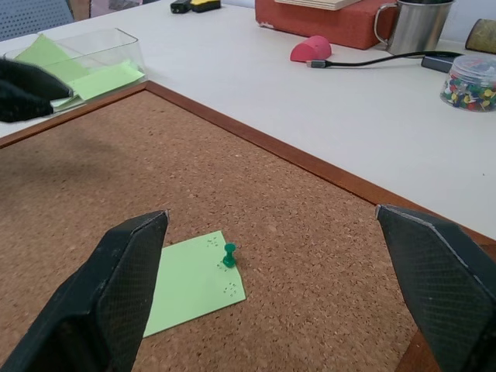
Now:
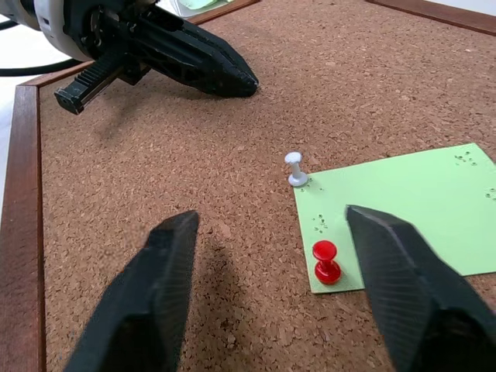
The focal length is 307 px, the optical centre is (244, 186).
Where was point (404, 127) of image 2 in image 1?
[185, 219]
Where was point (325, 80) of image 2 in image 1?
[143, 183]
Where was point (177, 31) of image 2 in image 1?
moved
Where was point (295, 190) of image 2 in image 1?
hidden
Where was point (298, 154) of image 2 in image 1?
hidden
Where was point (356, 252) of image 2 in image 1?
hidden
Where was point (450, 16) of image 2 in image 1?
[233, 127]
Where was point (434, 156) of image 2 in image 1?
[197, 239]
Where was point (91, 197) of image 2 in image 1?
out of view
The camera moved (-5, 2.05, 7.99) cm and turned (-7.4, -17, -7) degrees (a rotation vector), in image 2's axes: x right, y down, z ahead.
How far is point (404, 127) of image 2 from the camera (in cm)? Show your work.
Match in image 1: (185, 219)
Lens distortion: small
Corrected for the turn = (185, 219) rotated by (7.4, 17, 7) degrees = (276, 177)
Parallax in x = 276 − 404 = -128 px
Pixels from centre = 276 − 244 = 32 px
Depth = (focal length × move right − pixels from centre × move ahead) ÷ parallax = (307 × (-5) − 32 × 7.99) ÷ (-128) = (-1535 − 255.68) ÷ (-128) = -1790.68 ÷ (-128) = 14.0 cm
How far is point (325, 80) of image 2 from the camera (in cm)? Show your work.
Match in image 1: (143, 183)
Lens distortion: small
Corrected for the turn = (143, 183) rotated by (7.4, 17, 7) degrees = (240, 138)
Parallax in x = 240 − 325 = -85 px
Pixels from centre = 240 − 244 = -4 px
Depth = (focal length × move right − pixels from centre × move ahead) ÷ parallax = (307 × (-5) − (-4) × 7.99) ÷ (-85) = (-1535 − (-31.96)) ÷ (-85) = -1503.04 ÷ (-85) = 17.7 cm
